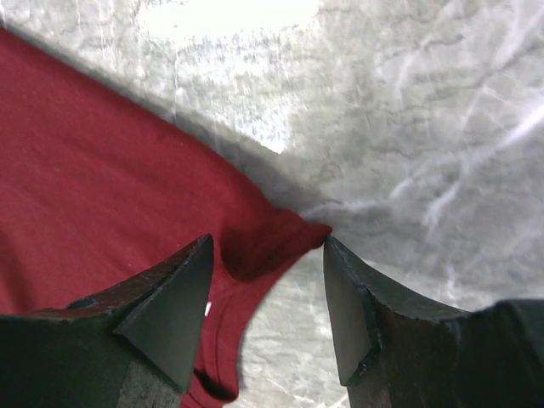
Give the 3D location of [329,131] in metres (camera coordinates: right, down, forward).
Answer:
(0.019, -0.027, 0.128)

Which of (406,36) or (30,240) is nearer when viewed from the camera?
(406,36)

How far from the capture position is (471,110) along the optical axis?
10.8 cm

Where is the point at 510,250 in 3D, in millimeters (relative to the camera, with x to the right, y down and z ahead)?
(87, 18, 125)

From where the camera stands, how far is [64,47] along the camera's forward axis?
15.3 centimetres

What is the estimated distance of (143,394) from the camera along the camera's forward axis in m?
0.077

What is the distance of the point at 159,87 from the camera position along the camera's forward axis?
145mm

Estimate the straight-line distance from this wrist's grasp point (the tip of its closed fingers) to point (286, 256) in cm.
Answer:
1.4

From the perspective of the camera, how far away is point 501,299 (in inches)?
5.31

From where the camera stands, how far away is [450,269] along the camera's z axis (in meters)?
0.137

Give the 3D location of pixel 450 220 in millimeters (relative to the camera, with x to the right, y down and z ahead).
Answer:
(66, 7, 127)

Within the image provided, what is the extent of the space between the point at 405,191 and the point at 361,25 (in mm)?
61

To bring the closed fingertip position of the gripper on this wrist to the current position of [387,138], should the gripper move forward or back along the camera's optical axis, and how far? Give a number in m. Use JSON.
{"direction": "back", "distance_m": 0.028}

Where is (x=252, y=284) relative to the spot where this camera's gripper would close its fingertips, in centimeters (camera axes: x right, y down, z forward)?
(-0.8, 2.5, 2.6)

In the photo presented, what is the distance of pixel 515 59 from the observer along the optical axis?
98 millimetres

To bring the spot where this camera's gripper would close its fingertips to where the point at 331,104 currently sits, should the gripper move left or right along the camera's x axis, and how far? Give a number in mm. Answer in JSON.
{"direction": "right", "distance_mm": 25}

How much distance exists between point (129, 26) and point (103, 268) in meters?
0.150

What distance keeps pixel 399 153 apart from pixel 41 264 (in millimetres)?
266

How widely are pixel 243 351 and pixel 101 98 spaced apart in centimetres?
16.7

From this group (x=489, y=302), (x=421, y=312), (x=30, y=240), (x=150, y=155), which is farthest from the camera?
(x=30, y=240)

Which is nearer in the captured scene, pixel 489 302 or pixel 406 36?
pixel 406 36

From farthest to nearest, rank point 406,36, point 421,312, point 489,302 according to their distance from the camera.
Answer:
point 489,302 → point 406,36 → point 421,312

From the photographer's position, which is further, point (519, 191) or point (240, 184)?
point (240, 184)

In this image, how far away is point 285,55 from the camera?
0.396 feet

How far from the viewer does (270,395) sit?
226mm

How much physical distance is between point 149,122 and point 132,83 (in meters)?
0.019

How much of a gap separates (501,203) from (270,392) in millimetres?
187
